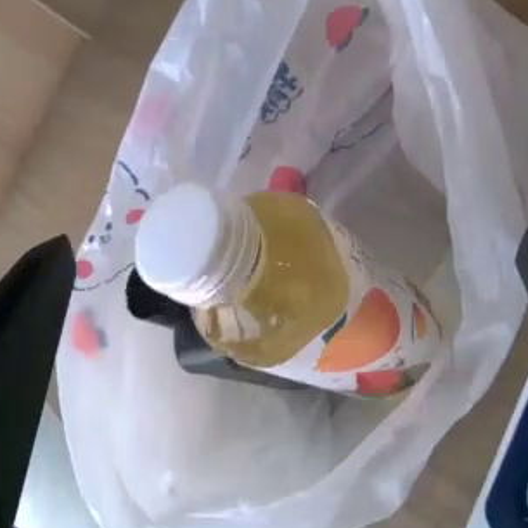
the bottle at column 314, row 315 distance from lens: 213 mm
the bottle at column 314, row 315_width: 66 mm
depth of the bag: 347 mm
